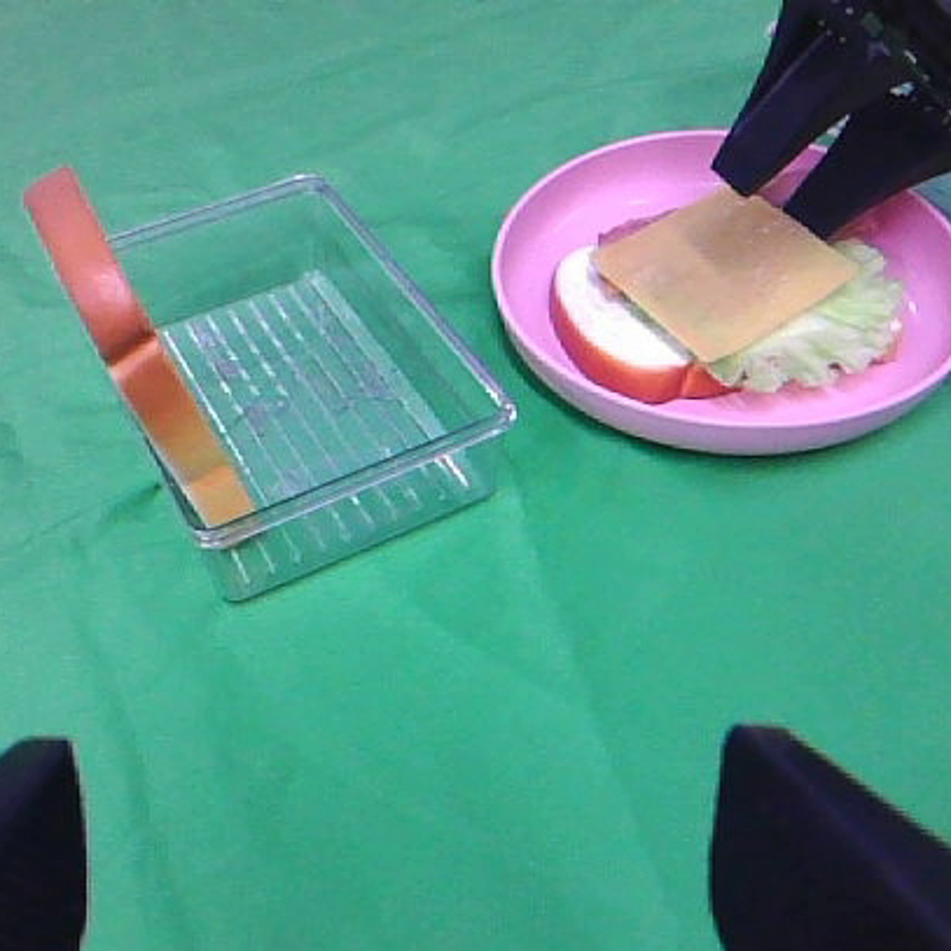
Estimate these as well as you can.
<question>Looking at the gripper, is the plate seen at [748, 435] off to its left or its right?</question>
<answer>Relative to the gripper, the plate seen at [748, 435] is on the right.</answer>
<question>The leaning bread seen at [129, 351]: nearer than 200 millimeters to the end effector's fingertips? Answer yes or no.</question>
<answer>No.</answer>
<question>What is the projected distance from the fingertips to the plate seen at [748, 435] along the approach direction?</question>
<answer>For the fingertips to be even with the plate seen at [748, 435], the arm must advance 33.8 centimeters.</answer>
